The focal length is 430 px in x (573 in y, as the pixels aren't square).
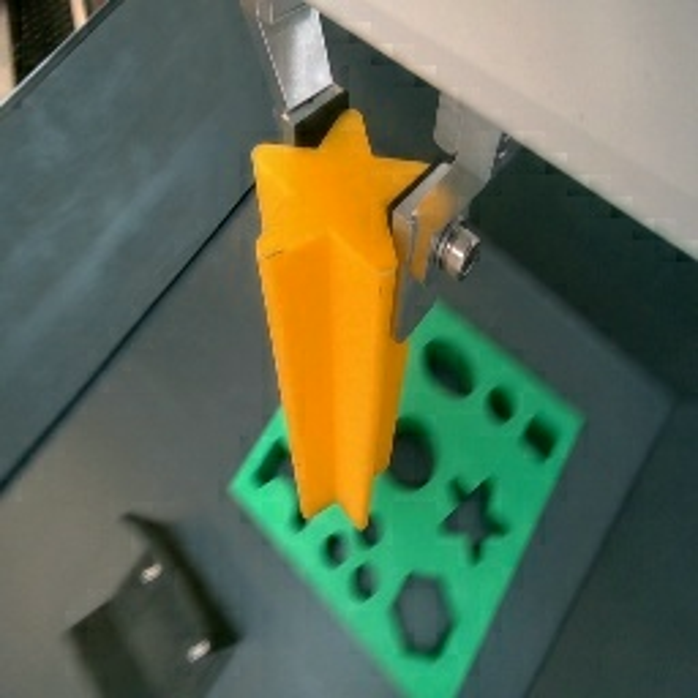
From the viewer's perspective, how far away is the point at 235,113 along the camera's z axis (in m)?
0.538

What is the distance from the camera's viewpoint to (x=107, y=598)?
0.428 meters

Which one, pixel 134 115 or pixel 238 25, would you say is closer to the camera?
pixel 134 115

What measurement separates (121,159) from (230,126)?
0.132 meters

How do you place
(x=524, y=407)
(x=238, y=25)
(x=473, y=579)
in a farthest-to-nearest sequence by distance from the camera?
(x=238, y=25) → (x=524, y=407) → (x=473, y=579)

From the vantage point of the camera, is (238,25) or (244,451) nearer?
(244,451)

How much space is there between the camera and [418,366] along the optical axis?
409mm

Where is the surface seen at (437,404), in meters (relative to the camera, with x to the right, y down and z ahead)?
(0.090, 0.039, 0.396)

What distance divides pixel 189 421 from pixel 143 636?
16.4 centimetres

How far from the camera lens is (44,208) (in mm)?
462

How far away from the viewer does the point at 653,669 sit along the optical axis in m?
0.313

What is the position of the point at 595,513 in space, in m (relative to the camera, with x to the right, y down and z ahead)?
(0.241, 0.117, 0.399)

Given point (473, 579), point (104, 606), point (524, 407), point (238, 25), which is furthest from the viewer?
point (238, 25)

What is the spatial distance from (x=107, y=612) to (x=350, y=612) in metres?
0.247

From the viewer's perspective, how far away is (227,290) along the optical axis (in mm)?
518

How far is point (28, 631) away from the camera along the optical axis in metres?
0.428

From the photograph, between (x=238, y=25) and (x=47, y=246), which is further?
(x=238, y=25)

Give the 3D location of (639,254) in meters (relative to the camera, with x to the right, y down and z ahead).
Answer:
(0.269, -0.064, 0.380)

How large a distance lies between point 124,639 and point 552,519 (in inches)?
16.52

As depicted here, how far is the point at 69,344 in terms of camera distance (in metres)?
0.484

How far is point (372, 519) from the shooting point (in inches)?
15.69

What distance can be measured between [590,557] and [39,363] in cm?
59.0
